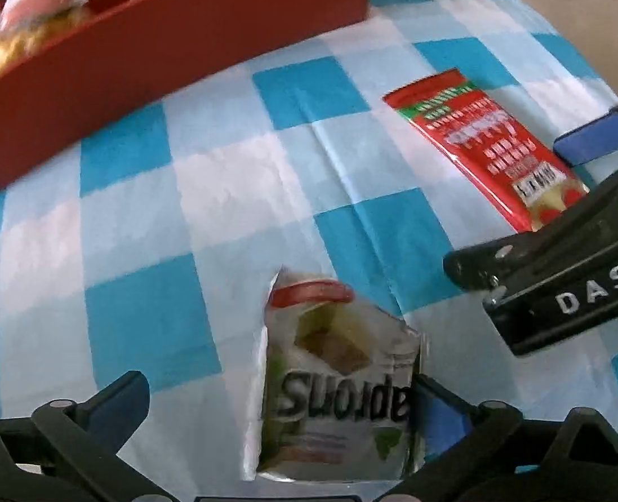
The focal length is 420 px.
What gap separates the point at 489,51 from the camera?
0.255m

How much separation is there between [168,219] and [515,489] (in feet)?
0.582

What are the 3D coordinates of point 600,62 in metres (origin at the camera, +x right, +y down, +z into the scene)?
(0.649, -0.428, 0.698)

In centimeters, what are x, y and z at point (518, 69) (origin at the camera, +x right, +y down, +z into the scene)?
(14.5, -12.6, 24.5)

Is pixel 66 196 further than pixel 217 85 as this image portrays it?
No

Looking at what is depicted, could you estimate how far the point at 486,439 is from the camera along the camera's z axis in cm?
7.8

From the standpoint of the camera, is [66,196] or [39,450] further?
[66,196]

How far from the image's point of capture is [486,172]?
190mm

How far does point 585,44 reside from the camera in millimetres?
728

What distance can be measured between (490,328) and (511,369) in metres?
0.020

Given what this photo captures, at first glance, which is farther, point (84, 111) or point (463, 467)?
point (84, 111)

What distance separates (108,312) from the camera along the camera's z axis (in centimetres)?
16.9

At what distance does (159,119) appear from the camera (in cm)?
22.6

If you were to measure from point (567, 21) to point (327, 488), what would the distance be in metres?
1.114

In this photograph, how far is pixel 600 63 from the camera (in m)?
0.695

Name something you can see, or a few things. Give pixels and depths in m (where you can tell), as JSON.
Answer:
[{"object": "checked counter", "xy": [145, 309], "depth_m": 0.170}, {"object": "white wafer packet", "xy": [336, 394]}]

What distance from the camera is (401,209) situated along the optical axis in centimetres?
19.1

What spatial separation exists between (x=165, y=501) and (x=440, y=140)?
0.194m
